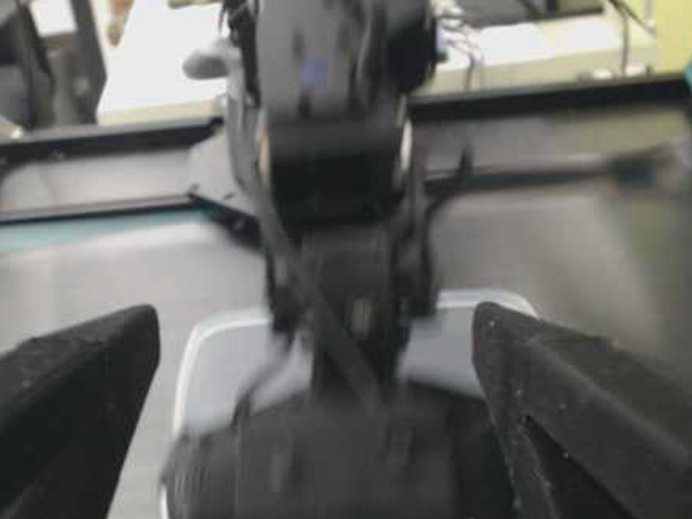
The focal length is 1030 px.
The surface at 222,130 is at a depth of 87.6 centimetres.
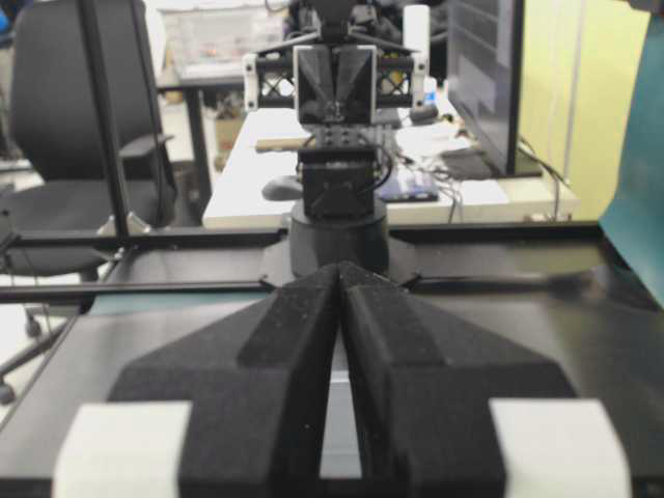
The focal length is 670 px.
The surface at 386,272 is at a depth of 74.3 centimetres.
